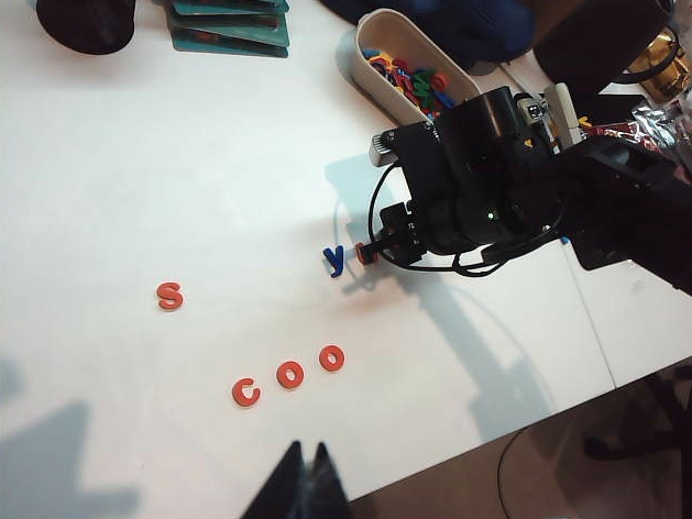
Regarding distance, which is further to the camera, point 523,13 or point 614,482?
point 614,482

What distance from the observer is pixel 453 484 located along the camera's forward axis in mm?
1331

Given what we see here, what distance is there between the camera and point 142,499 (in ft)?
1.270

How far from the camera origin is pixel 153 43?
518 mm

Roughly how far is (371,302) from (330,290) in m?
0.048

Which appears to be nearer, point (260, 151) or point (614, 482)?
point (260, 151)

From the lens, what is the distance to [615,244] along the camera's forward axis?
1.025 feet

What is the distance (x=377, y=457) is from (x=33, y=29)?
1.690 feet

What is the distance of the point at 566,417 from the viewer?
5.151 feet

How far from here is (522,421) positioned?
56.4cm

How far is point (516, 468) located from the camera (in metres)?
1.430

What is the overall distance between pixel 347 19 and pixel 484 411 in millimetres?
512

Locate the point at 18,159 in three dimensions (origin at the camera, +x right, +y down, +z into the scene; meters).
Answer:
(-0.276, -0.084, 0.427)

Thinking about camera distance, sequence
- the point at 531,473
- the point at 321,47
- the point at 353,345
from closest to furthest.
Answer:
the point at 353,345, the point at 321,47, the point at 531,473

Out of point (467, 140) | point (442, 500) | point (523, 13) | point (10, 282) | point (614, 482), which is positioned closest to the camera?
point (467, 140)

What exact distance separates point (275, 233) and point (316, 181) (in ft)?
0.270

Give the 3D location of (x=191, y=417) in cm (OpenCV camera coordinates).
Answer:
(-12.8, 13.2, 42.0)

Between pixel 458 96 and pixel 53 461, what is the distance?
0.589 m

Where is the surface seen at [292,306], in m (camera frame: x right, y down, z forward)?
(-0.053, 0.046, 0.491)

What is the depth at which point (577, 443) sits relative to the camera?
1556mm

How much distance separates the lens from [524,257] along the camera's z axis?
2.140 feet

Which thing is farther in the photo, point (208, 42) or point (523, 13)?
point (523, 13)

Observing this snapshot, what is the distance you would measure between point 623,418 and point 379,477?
60.58 inches
